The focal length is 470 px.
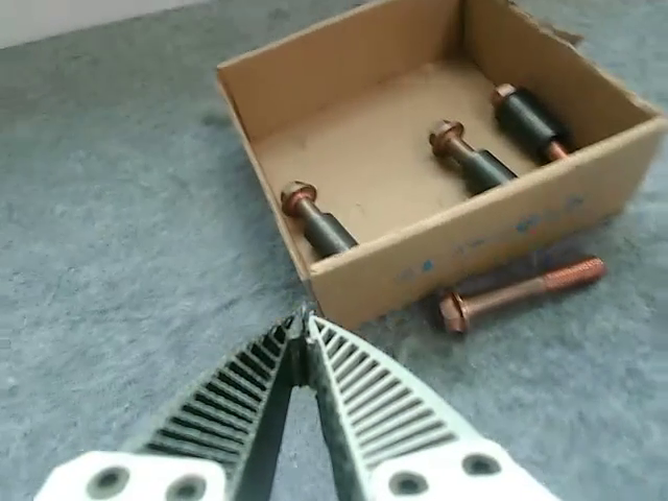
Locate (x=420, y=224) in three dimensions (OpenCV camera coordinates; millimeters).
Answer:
(31, -9, 172)

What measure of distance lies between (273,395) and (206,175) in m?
0.213

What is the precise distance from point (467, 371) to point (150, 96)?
0.969 ft

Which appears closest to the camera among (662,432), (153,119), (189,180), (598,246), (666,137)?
(662,432)

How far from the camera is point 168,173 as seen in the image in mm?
298

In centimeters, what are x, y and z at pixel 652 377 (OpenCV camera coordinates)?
(12.1, 4.9, 17.9)

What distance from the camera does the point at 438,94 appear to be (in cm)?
28.8

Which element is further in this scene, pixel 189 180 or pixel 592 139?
pixel 189 180

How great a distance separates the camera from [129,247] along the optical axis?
26.8 centimetres

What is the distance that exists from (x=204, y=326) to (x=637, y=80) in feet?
0.894

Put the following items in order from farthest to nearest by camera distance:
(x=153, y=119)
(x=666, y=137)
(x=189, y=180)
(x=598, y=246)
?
1. (x=153, y=119)
2. (x=189, y=180)
3. (x=666, y=137)
4. (x=598, y=246)

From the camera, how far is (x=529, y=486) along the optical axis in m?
0.071

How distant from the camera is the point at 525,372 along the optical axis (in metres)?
0.189

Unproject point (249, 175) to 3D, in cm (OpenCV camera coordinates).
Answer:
(-5.1, -4.5, 28.4)

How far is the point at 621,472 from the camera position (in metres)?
0.164

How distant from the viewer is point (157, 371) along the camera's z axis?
22.1 cm

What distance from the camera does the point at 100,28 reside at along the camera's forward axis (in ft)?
1.391

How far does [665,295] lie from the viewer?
19.6 cm

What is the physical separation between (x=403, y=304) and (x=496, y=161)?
8.6 cm

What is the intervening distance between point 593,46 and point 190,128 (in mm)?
261

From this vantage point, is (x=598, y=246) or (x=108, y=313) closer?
(x=598, y=246)

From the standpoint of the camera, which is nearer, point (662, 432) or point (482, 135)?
point (662, 432)

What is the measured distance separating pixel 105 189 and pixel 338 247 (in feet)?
0.568
